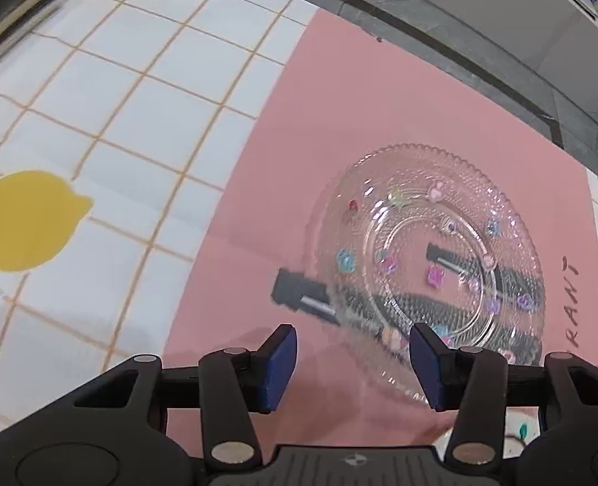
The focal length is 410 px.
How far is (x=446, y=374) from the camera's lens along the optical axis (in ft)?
0.330

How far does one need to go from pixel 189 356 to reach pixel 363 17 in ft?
3.345

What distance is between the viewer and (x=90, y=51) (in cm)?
19.9

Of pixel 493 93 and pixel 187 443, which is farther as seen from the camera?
pixel 493 93

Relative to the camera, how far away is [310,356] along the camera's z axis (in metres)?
0.183

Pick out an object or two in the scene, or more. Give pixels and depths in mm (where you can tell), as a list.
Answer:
- pink mat [408,99]: 271 mm
- clear glass plate [430,273]

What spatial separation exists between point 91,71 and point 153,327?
14.4 centimetres

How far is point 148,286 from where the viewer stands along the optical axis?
17.0cm

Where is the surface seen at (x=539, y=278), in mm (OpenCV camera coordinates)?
(166, 26, 251)

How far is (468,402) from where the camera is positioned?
73 millimetres

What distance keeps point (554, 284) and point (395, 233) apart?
0.140 meters

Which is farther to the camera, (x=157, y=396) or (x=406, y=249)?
(x=406, y=249)

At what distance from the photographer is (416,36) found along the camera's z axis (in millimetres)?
991

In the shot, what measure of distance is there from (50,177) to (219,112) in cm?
9.6

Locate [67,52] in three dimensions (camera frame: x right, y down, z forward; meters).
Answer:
(-0.139, -0.108, 0.193)

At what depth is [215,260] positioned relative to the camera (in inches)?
7.26

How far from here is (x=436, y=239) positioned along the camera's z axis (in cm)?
23.1

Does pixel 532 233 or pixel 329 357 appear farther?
pixel 532 233
